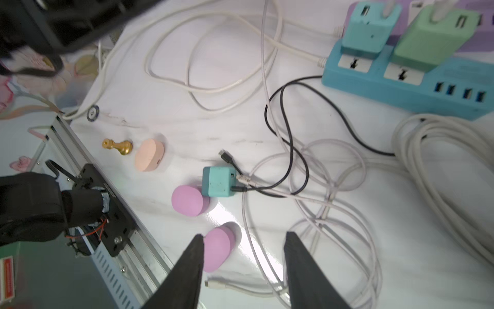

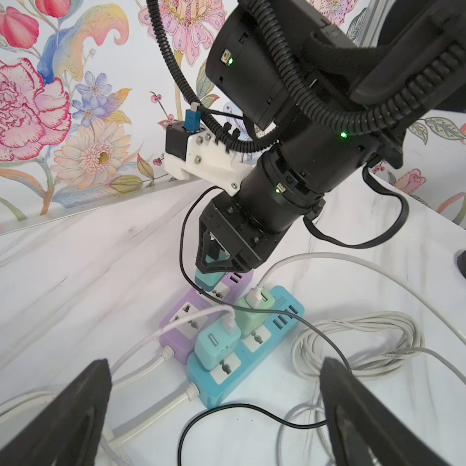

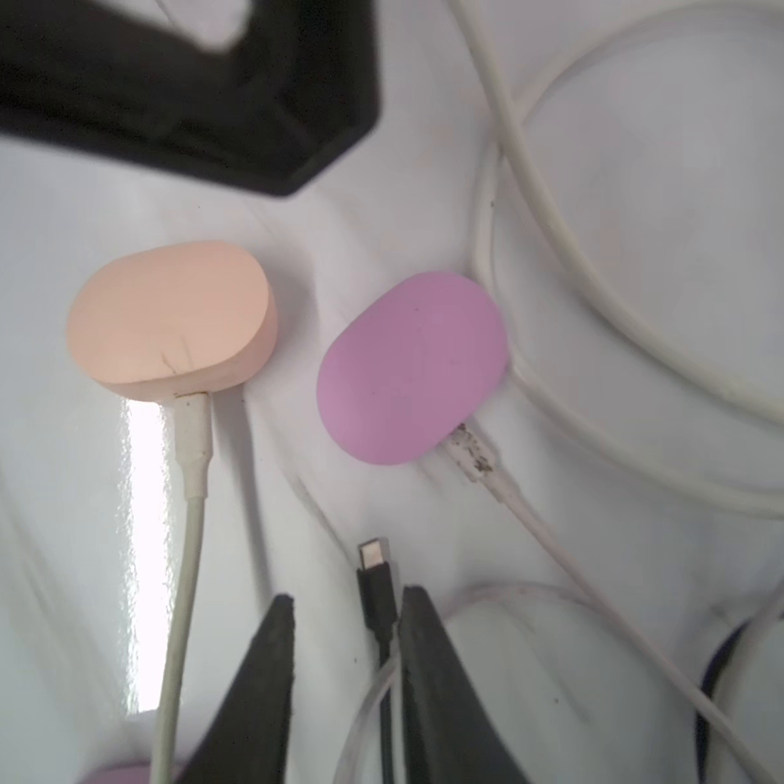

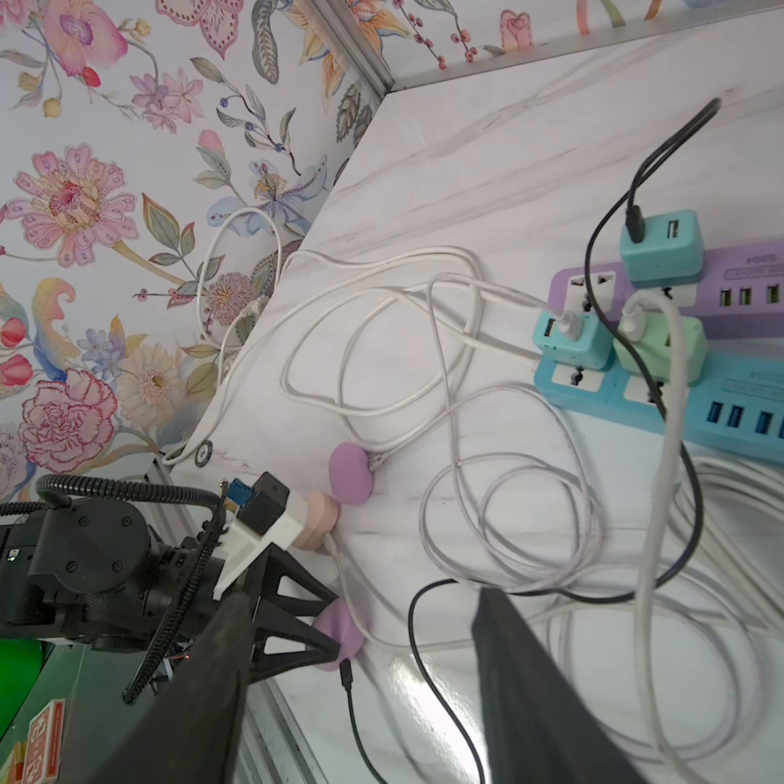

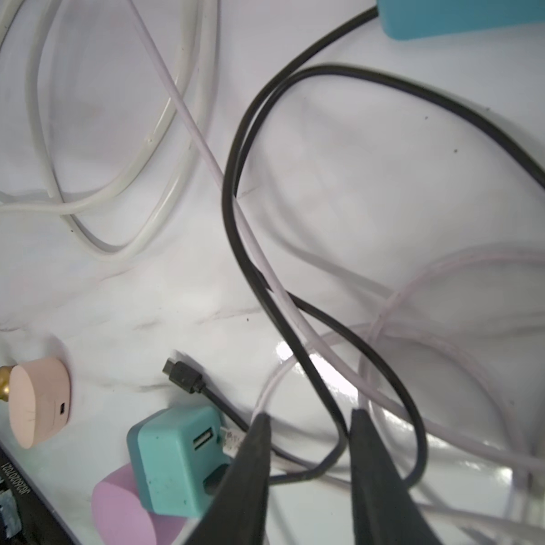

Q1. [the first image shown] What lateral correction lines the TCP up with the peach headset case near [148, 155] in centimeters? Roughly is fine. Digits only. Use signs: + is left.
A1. 17

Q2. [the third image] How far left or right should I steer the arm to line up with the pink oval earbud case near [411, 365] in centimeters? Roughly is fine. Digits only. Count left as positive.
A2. -2

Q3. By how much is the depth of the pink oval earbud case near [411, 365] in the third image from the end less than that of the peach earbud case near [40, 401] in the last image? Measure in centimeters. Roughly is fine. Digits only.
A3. 9

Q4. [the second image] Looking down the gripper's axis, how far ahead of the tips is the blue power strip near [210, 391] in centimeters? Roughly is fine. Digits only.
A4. 10

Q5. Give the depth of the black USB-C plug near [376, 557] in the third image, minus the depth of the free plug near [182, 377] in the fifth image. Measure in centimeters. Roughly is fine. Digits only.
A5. -3

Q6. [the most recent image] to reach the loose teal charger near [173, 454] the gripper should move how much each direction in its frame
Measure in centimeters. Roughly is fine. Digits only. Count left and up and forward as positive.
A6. (6, -5, 3)

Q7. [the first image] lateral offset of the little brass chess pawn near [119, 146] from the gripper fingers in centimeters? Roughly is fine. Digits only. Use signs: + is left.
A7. 24

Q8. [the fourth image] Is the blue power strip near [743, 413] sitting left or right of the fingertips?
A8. right

